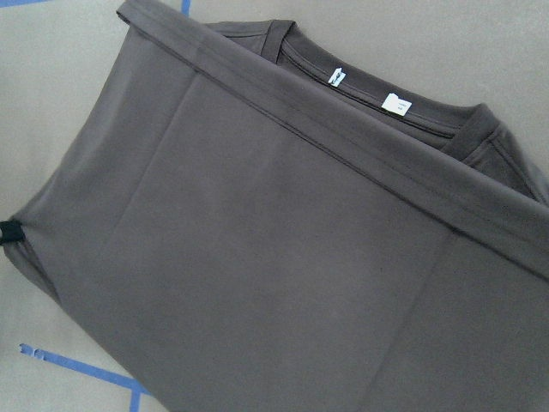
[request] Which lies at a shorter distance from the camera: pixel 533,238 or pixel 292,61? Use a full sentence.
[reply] Measured from the camera, the closer of pixel 533,238 and pixel 292,61 is pixel 533,238.
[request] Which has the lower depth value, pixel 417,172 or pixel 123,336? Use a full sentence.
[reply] Comparing pixel 417,172 and pixel 123,336, the smaller distance from the camera belongs to pixel 417,172.
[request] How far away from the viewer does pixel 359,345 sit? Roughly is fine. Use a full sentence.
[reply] Seen from the camera, pixel 359,345 lies at a depth of 30 centimeters.
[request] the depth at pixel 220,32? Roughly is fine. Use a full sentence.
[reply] Relative to the camera, pixel 220,32 sits at a depth of 36 centimeters.
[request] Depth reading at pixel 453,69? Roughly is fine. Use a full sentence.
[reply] Looking through the camera, pixel 453,69 is about 29 centimeters away.
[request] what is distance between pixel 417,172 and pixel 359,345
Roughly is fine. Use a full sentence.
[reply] A straight line from pixel 417,172 to pixel 359,345 would be 14 centimeters long.
